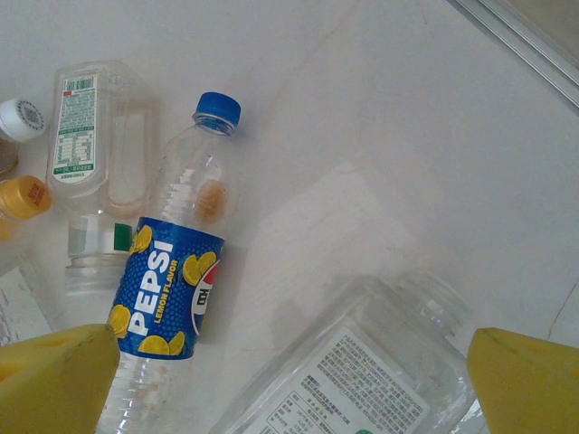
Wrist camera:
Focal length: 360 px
What would the camera-frame (x forward, y right, z down) coordinates of the white printed label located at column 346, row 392 be, in centimetres, if you shifted the origin to the gripper's fingertips?
(9.0, 2.9, 5.8)
